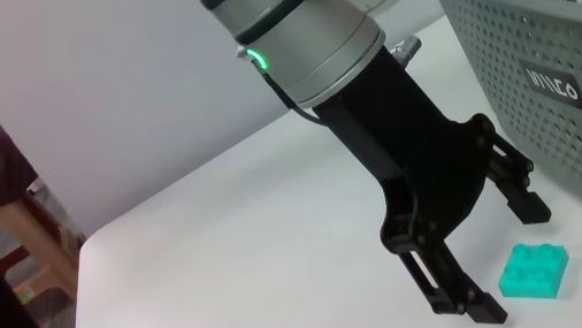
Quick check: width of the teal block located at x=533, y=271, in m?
Approx. 0.033 m.
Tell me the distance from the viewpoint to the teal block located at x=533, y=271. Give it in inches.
Approx. 15.0 in.
